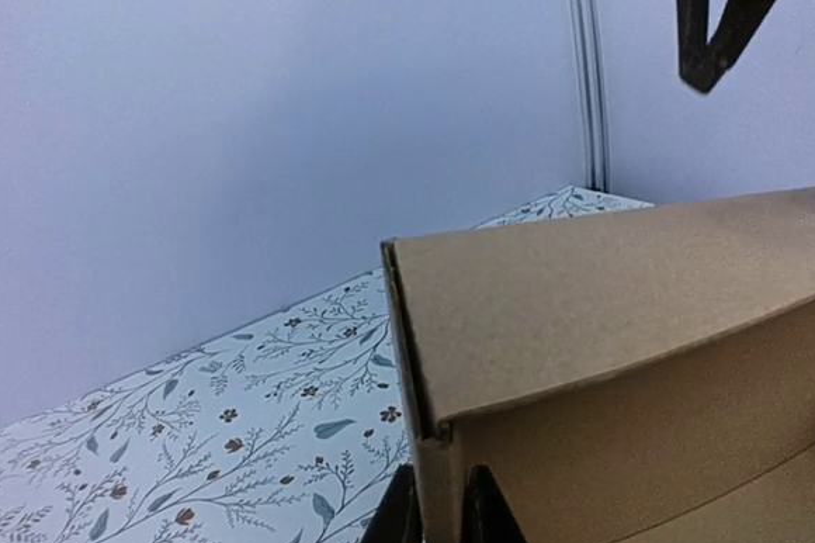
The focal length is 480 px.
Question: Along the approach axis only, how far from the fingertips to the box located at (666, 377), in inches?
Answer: 2.3

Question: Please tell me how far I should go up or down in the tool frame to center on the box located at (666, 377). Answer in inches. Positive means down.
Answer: 0.9

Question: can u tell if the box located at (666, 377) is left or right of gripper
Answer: right

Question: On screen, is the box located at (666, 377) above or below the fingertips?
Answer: above

